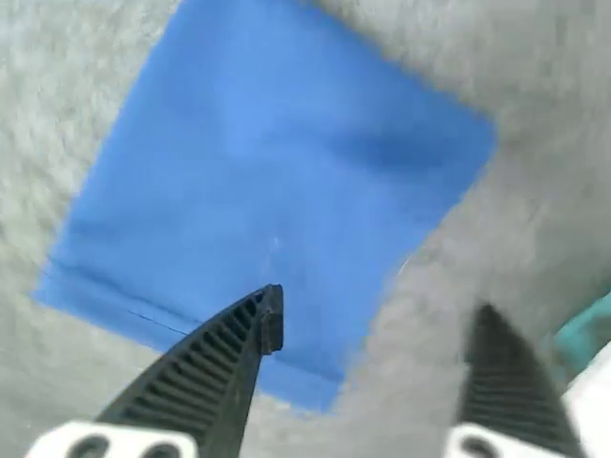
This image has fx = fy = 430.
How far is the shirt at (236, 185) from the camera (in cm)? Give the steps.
Physical size ≈ 15.7 cm
Opposite edges: (116, 122), (394, 268)
Size in the image = √((394 − 116)² + (268 − 122)²) = 314 px
Depth = focal length × physical size ÷ size in the image = 430 × 15.7 ÷ 314 = 21.5 cm
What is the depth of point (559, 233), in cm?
21.6
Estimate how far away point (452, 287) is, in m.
0.223
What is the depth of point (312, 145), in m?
0.212
